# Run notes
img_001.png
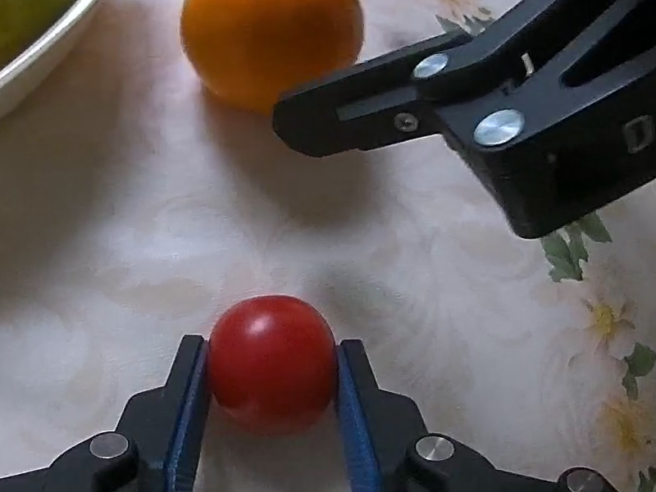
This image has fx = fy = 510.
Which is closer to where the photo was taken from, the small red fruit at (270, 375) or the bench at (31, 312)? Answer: Comparing the small red fruit at (270, 375) and the bench at (31, 312), the smaller distance from the camera belongs to the small red fruit.
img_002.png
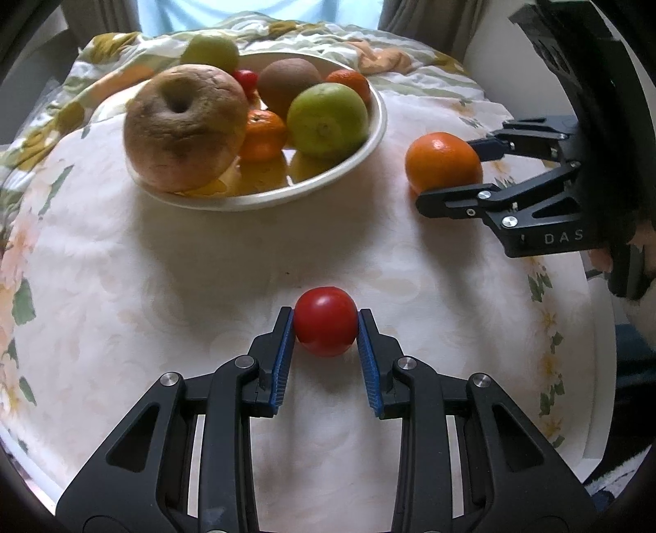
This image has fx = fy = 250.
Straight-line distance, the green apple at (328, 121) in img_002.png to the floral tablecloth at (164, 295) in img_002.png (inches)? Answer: The distance from the green apple at (328, 121) in img_002.png to the floral tablecloth at (164, 295) in img_002.png is 5.6 in.
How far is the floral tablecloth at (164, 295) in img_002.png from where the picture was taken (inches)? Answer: The floral tablecloth at (164, 295) in img_002.png appears at a camera distance of 5.0 in.
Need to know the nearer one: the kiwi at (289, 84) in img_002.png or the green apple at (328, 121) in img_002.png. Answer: Comparing the kiwi at (289, 84) in img_002.png with the green apple at (328, 121) in img_002.png, the nearer to the camera is the green apple.
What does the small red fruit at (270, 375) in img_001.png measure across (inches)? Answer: The true width of the small red fruit at (270, 375) in img_001.png is 1.1 in.
